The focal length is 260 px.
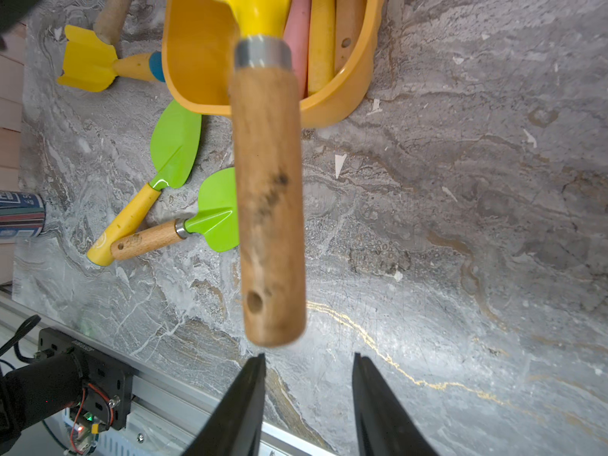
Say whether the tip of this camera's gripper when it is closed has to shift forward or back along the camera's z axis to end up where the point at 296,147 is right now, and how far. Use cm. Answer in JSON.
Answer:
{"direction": "back", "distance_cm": 2.0}

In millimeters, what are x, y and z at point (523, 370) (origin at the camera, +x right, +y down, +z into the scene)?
(142, 86, 161)

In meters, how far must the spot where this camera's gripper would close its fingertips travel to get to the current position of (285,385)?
0.161

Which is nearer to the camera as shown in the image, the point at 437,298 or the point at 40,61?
the point at 437,298

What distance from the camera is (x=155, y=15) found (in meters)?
0.301

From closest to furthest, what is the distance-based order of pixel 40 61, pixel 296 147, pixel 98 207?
pixel 296 147 → pixel 98 207 → pixel 40 61

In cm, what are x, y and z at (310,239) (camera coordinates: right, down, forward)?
(0.6, 0.9, 22.2)

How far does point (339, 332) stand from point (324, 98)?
6.49 inches

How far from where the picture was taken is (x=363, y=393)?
78mm

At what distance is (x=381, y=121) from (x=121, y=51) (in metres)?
0.343

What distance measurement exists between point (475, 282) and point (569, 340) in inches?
2.24

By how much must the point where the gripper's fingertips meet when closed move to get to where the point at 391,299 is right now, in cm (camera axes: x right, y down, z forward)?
(6.4, 0.2, 9.9)

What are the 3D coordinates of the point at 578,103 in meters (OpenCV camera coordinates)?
(0.168, -0.070, 0.149)

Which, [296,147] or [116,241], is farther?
[116,241]

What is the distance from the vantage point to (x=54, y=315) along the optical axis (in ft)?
1.280

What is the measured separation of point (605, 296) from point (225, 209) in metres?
0.284

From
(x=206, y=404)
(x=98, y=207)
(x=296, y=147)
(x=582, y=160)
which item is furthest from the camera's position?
(x=98, y=207)

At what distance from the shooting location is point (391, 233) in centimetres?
19.4

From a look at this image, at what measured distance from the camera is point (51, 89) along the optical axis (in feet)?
1.293

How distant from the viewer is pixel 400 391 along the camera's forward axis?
0.630 feet

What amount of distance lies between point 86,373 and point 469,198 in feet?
1.514

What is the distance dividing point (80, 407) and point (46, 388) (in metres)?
0.045

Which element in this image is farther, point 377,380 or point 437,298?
point 437,298

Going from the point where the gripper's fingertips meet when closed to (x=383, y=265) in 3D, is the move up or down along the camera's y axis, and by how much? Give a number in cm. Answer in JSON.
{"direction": "up", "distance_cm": 2.3}

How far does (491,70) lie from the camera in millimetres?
167

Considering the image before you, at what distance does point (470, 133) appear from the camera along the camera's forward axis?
17.2 cm

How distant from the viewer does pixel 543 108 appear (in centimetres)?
15.6
